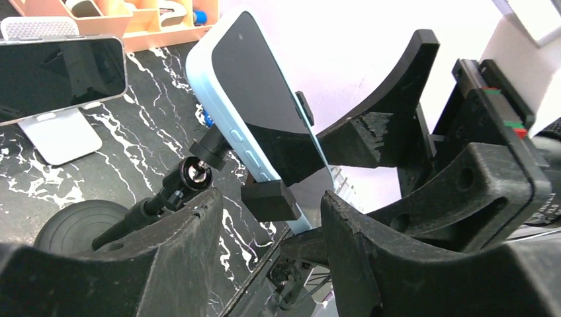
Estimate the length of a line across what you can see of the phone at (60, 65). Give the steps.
Physical size ≈ 7.2 cm
Opposite edges: (59, 38), (64, 109)
Size in the image = √((64 - 59)² + (109 - 38)²) = 71 px
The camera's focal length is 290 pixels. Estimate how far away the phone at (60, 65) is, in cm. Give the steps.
Distance = focal length · physical size / size in the image = 290 · 7.2 / 71 = 29.4 cm
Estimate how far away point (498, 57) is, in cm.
13.2
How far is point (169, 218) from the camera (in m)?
0.101
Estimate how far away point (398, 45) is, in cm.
56.5
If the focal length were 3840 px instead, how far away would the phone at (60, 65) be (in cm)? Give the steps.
Distance = focal length · physical size / size in the image = 3840 · 7.2 / 71 = 389.4 cm
